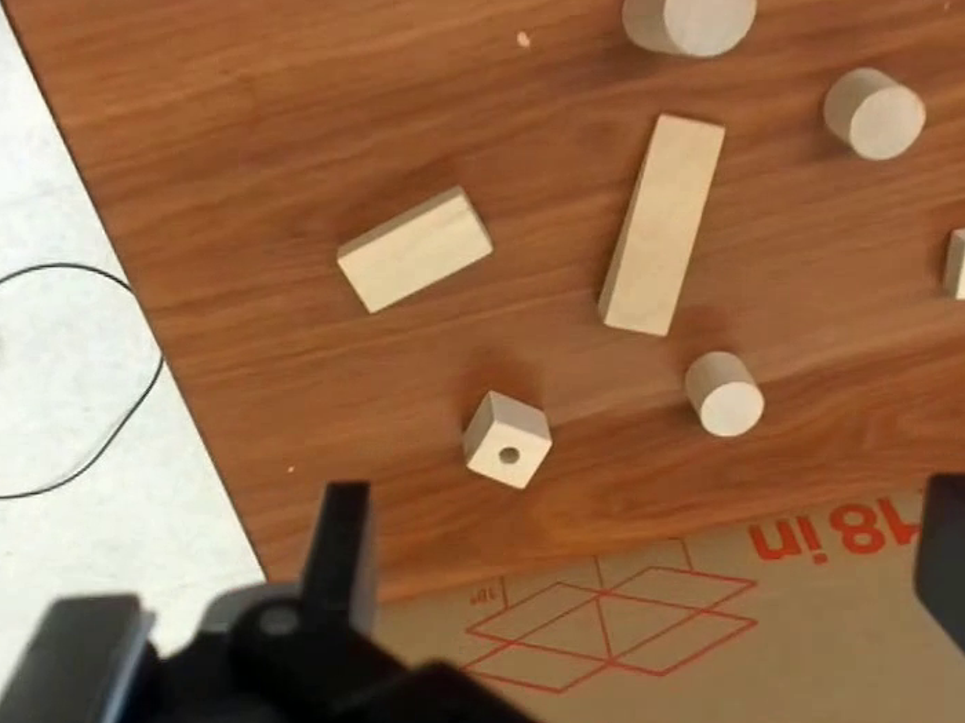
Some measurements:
Operator: For my lab report, what is the width of the rectangular block at (643,285)? A rough figure will do.
Robot: 3 centimeters
Operator: How long would the rectangular block at (643,285) be if I held it up to a ruler? A rough figure will do.
Robot: 9 centimeters
Operator: distance camera the rectangular block at (643,285)
A rough figure will do.
Robot: 45 centimeters
